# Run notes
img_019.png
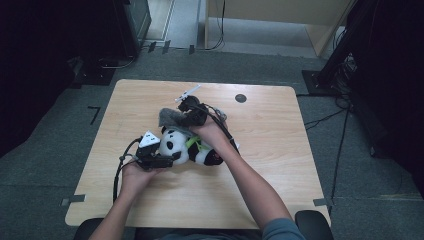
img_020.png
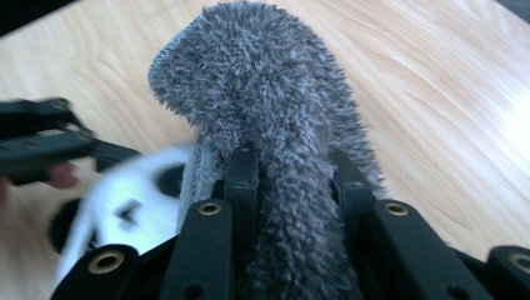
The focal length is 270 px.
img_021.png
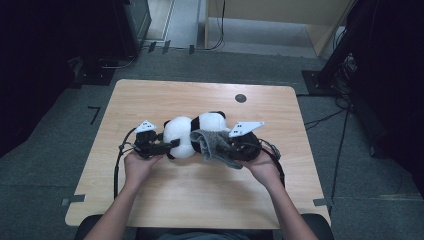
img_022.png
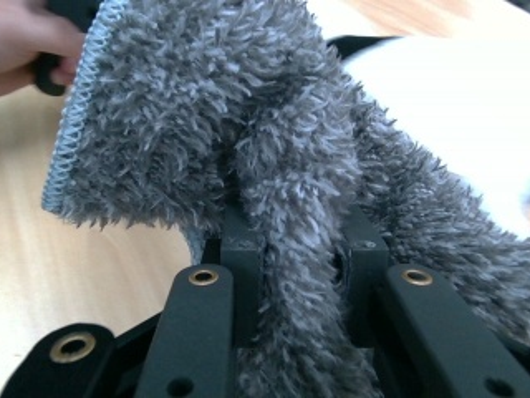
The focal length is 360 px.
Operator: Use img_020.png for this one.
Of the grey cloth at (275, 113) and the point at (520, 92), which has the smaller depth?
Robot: The grey cloth at (275, 113).
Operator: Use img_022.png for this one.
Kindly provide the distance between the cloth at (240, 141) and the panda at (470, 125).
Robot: 27.7 cm.
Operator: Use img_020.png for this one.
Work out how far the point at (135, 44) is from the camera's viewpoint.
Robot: 27.5 cm.
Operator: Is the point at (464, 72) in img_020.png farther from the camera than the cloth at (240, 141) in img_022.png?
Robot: Yes.
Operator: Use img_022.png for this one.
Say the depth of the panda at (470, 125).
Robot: 29.7 cm.
